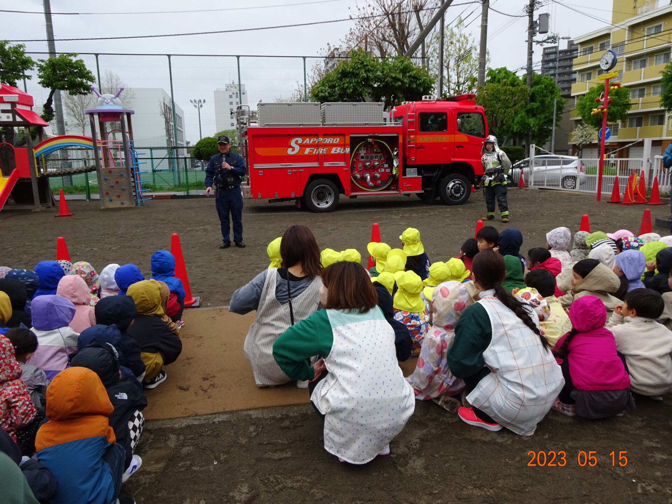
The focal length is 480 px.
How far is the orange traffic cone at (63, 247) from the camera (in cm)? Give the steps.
Opposite edges: (63, 237), (63, 260)
Physical span: about 30.1 cm
Span in pixels = 260 - 237 = 23 px
Distance from the camera = focal length * physical span / span in pixels = 480 * 30.1 / 23 = 628.2 cm
